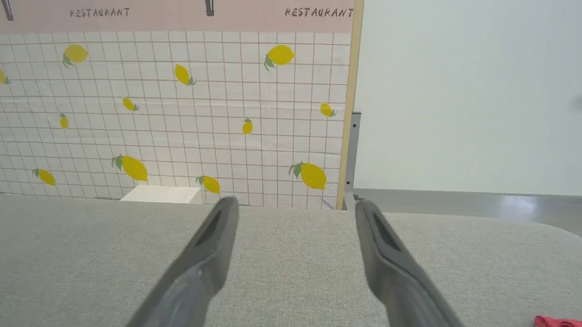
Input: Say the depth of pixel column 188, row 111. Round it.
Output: The camera is 0.91 m from pixel column 188, row 111.
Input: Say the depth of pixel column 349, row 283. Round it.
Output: The camera is 0.30 m from pixel column 349, row 283.
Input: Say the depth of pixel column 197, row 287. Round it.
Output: The camera is 0.08 m from pixel column 197, row 287.
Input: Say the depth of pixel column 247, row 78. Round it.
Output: The camera is 0.86 m from pixel column 247, row 78.
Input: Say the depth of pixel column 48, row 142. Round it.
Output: The camera is 0.98 m from pixel column 48, row 142.
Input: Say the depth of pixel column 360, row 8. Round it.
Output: The camera is 0.79 m from pixel column 360, row 8.
